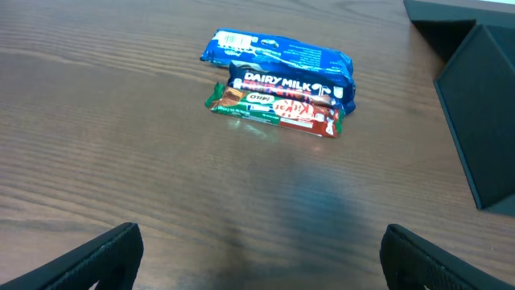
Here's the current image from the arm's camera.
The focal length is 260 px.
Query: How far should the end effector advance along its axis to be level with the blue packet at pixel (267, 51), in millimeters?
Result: Approx. 236 millimeters
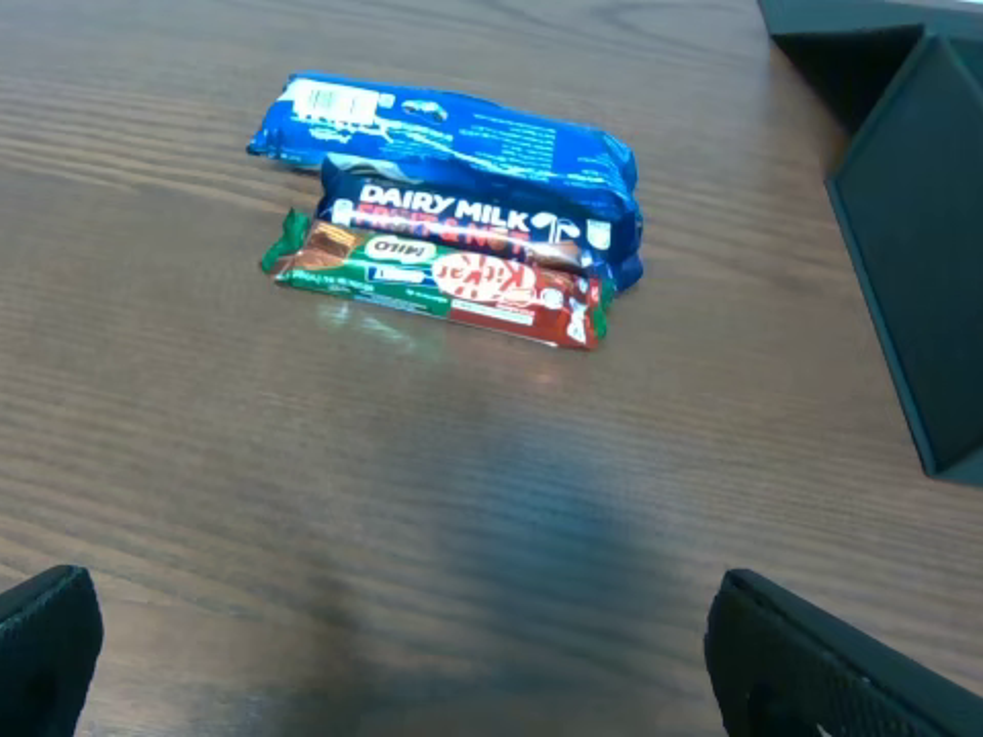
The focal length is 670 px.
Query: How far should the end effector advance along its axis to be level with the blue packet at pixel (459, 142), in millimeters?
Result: Approx. 233 millimeters
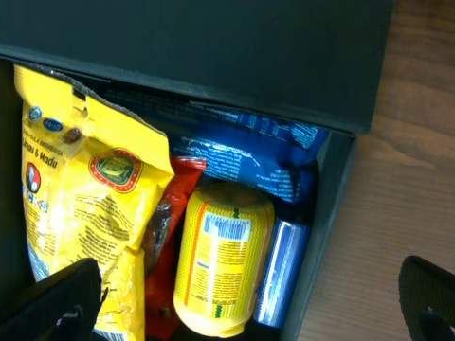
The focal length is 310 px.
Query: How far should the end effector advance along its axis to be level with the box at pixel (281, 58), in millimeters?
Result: Approx. 76 millimeters
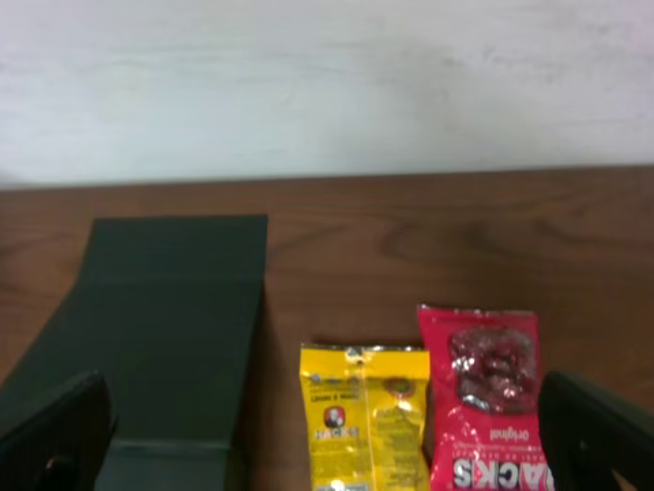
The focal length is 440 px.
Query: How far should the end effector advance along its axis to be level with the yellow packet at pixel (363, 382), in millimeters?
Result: Approx. 224 millimeters
